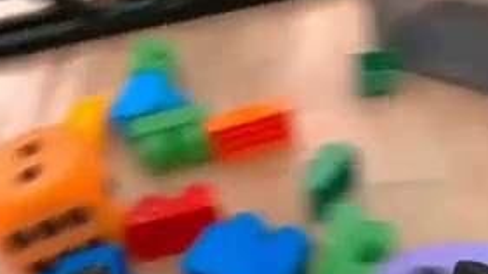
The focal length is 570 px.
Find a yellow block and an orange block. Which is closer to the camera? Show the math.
Yellow block: at (92, 108), depth ≈ 50.2 cm
Orange block: at (247, 130), depth ≈ 43.1 cm
Compare the depths: 43.1 < 50.2
Closer: orange block
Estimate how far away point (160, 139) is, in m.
0.443
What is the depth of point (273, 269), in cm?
32.2
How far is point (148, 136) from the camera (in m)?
0.444
